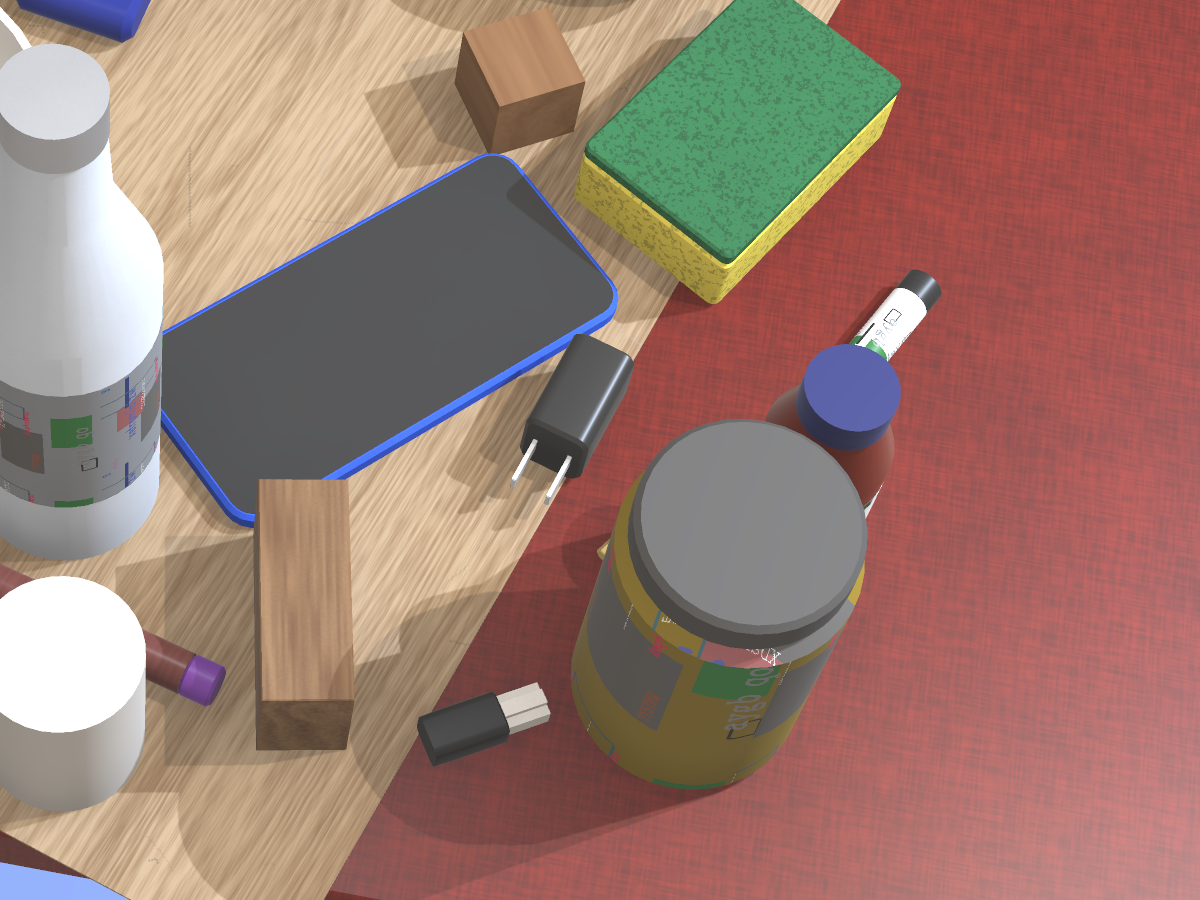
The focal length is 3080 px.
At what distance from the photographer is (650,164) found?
41.71 inches

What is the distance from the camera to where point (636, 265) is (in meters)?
1.08

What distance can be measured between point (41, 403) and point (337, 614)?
0.389 ft

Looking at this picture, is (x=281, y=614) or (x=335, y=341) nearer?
(x=281, y=614)

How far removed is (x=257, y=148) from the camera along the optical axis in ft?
3.55

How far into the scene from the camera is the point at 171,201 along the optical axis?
106.7 centimetres

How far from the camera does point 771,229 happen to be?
106.9 cm

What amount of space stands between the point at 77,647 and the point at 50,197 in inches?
6.05

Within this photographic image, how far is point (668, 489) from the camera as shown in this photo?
35.47 inches

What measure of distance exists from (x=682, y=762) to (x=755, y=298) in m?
0.19

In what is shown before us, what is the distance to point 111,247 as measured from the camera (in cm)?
86.3

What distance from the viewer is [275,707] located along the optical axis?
3.114ft

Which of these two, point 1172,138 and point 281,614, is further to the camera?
point 1172,138

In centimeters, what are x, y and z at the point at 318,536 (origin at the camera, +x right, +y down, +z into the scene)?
(-8.9, 2.7, 97.1)

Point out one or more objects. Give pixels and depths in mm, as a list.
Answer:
- battery (899, 314): 1072 mm
- sponge (735, 141): 1069 mm

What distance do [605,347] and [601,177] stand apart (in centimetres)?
6.8

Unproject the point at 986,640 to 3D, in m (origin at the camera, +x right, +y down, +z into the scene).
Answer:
(0.130, 0.064, 1.035)
